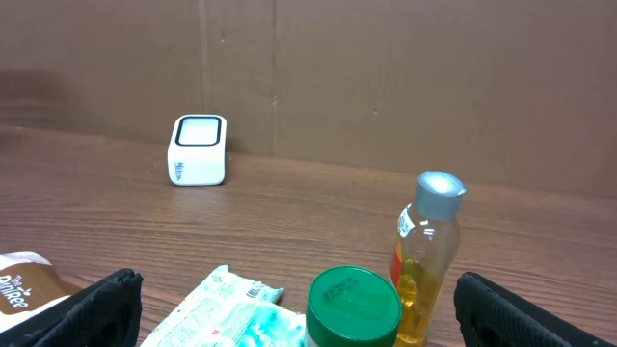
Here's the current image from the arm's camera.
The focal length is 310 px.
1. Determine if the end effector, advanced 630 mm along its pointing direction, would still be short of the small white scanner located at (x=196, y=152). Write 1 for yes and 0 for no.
0
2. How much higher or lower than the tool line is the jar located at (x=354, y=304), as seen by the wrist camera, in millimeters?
96 down
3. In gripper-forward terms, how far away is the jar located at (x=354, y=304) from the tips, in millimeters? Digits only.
82
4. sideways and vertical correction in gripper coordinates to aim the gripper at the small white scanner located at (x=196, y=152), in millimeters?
178 left; 108 down
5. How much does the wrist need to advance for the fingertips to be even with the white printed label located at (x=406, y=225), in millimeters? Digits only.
121
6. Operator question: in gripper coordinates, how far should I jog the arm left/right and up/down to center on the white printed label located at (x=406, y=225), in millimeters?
73 right; 59 down
